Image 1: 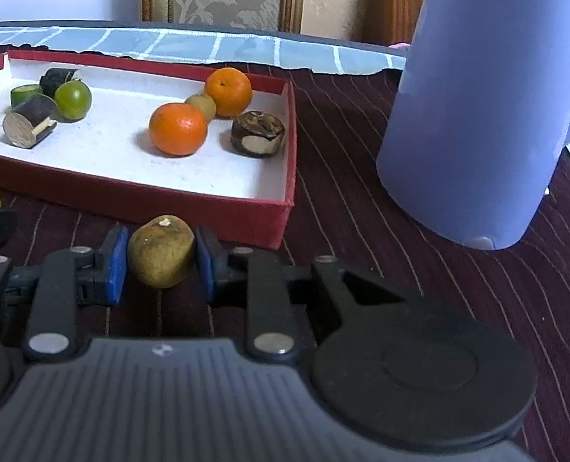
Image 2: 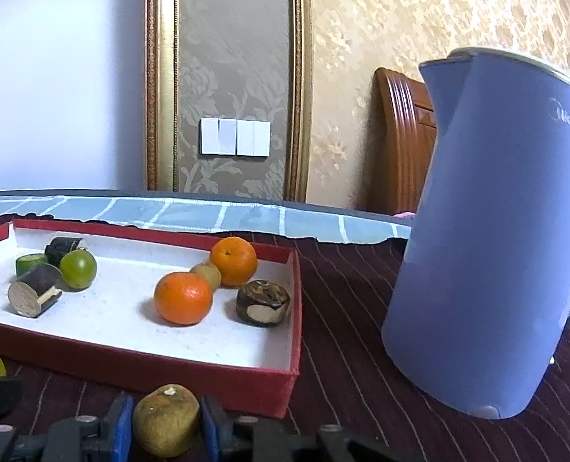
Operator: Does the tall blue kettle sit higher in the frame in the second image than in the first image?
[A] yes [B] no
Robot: B
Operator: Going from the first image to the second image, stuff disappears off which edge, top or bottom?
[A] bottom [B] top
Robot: A
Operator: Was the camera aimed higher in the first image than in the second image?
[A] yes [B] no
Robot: B
